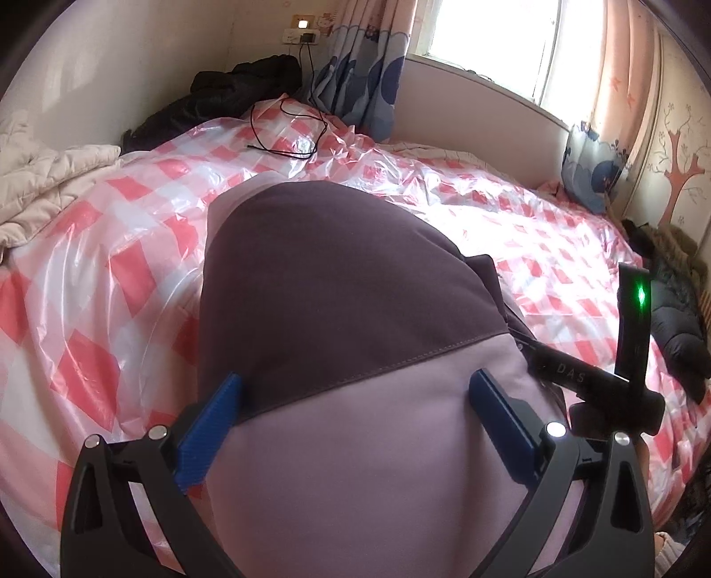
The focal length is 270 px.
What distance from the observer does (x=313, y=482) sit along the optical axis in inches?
3.18

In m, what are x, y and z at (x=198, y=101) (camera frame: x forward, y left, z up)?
(0.464, 0.389, 0.484)

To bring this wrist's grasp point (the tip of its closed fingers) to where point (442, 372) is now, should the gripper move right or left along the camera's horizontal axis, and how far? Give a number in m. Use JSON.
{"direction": "right", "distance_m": 0.038}

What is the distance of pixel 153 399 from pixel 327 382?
0.566ft

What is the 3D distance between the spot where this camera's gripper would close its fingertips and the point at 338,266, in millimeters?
50

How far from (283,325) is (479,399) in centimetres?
8.9

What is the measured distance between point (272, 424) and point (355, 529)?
0.052 meters

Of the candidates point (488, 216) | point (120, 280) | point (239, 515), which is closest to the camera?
point (239, 515)

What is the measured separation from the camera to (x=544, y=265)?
528 millimetres

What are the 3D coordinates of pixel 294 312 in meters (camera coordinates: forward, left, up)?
(0.119, 0.027, -0.007)

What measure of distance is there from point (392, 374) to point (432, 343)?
0.079 feet

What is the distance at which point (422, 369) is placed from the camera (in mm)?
111

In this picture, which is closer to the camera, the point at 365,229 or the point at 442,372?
the point at 442,372

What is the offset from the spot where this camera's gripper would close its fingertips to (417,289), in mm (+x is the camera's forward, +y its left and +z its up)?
(1, -30, 38)

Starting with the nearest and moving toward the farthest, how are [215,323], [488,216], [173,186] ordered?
1. [215,323]
2. [173,186]
3. [488,216]

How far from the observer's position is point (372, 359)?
0.363ft

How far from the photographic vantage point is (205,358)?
0.128 m

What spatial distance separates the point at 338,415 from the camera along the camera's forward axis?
0.096 metres

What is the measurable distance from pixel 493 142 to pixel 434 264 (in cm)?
121.4

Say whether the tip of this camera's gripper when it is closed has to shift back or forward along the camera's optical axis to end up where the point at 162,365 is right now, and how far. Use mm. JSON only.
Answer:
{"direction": "forward", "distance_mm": 60}

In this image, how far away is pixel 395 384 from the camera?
4.14 inches

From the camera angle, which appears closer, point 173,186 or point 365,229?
point 365,229

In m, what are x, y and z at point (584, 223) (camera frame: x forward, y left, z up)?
(0.771, -0.903, 0.290)

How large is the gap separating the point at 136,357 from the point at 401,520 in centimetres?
22.2

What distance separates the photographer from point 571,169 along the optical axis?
2.970 ft

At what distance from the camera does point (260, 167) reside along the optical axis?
0.569 meters

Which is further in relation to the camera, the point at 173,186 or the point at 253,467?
the point at 173,186
